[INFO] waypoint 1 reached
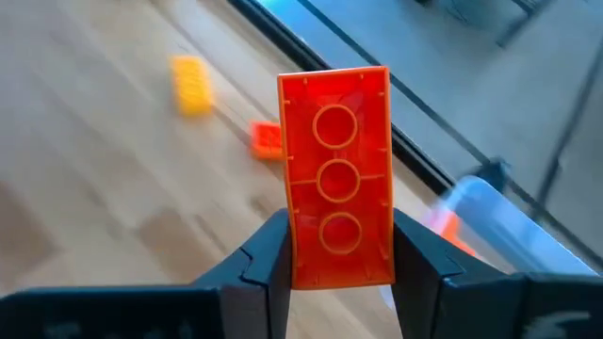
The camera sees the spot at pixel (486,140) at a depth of 159 centimeters.
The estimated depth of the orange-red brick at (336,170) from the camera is 9 centimeters.
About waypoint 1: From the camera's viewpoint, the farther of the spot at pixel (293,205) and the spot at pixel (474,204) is the spot at pixel (474,204).
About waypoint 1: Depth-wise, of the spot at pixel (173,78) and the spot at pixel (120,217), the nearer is the spot at pixel (120,217).
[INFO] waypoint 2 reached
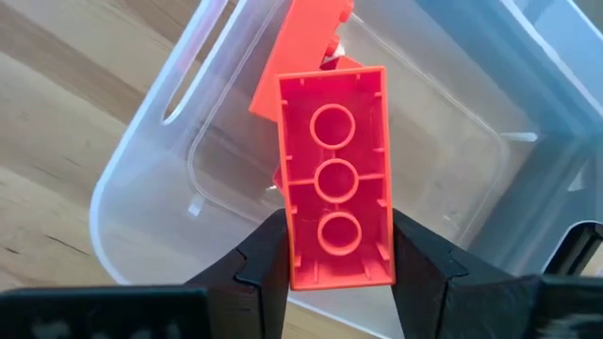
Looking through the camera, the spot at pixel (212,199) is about 16 centimeters away.
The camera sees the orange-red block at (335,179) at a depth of 9 centimeters.
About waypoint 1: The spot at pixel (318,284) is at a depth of 9 centimeters.
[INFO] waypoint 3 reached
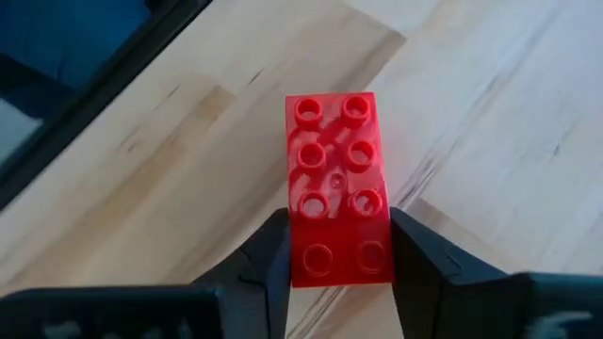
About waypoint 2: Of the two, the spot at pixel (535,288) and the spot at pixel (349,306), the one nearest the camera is the spot at pixel (535,288).
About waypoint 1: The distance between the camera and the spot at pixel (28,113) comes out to 27 centimeters.
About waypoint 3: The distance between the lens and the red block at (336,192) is 10 centimeters.
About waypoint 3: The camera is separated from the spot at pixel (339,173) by 10 centimeters.
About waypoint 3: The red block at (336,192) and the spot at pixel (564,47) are 11 centimeters apart.
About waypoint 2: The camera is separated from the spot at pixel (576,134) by 19 centimeters.
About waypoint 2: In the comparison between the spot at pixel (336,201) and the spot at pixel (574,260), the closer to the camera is the spot at pixel (336,201).
